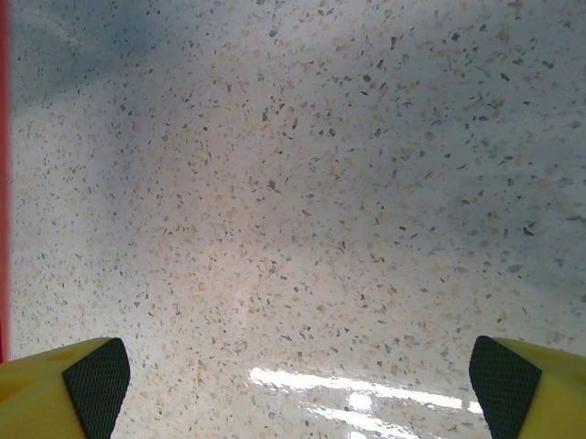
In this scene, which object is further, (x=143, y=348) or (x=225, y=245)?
(x=143, y=348)

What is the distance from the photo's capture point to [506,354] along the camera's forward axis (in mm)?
79

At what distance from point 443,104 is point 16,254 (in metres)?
0.301

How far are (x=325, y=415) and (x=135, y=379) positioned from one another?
11.9 centimetres

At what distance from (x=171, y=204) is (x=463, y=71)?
0.147 m

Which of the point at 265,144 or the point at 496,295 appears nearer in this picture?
the point at 496,295

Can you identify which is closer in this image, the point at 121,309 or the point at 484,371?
the point at 484,371

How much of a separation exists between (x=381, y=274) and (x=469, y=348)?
0.130 ft

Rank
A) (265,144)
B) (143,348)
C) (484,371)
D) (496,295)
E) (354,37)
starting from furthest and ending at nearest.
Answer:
(143,348), (265,144), (354,37), (496,295), (484,371)

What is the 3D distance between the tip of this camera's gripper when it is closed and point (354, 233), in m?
0.064

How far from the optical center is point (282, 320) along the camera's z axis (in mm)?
160

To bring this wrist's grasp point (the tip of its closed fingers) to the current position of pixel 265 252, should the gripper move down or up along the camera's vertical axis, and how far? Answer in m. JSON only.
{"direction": "up", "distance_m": 0.021}

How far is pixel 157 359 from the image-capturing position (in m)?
0.197

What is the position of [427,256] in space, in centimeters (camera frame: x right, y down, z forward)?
(4.9, 1.2, 13.1)

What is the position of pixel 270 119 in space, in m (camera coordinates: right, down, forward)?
(-0.011, -0.047, 0.161)

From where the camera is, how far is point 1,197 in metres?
0.267

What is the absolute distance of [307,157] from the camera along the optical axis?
0.153m

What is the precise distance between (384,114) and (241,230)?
81 millimetres

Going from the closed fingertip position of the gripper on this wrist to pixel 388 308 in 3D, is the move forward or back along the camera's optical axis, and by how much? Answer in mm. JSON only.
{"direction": "forward", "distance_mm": 45}

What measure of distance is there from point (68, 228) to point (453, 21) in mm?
242

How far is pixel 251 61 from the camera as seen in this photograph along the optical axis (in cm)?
16.5

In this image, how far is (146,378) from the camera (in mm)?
201

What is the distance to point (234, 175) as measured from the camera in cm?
17.0

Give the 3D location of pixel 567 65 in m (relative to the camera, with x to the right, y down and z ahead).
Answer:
(0.085, -0.049, 0.111)

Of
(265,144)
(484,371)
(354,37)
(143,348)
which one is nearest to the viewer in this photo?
(484,371)

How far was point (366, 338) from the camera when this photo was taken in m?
0.142

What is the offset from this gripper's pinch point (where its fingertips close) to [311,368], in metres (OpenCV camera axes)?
(0.006, 0.028, 0.061)
